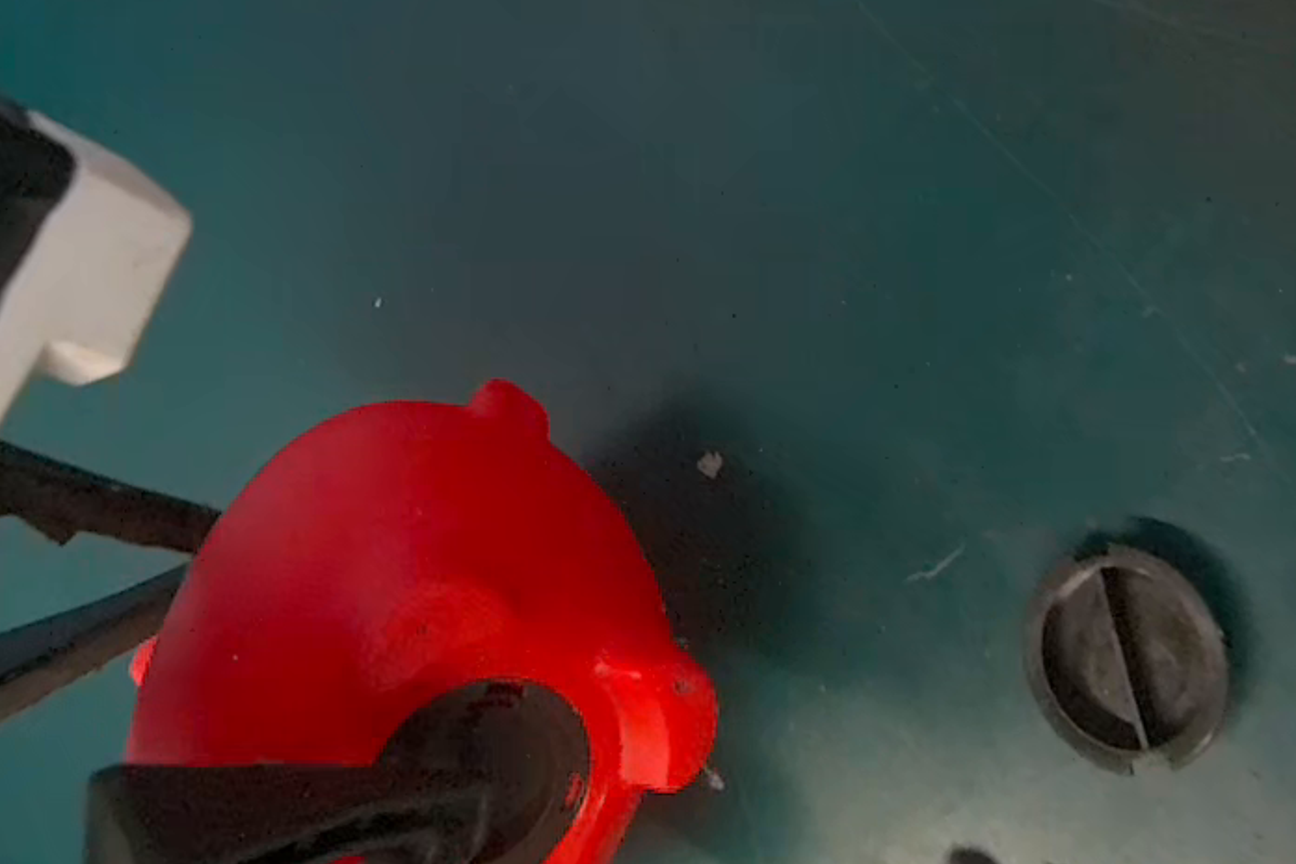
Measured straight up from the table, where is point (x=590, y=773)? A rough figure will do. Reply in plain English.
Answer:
Its height is 50 millimeters.
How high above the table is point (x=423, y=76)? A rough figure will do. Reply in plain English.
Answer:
Its height is 0 millimeters.
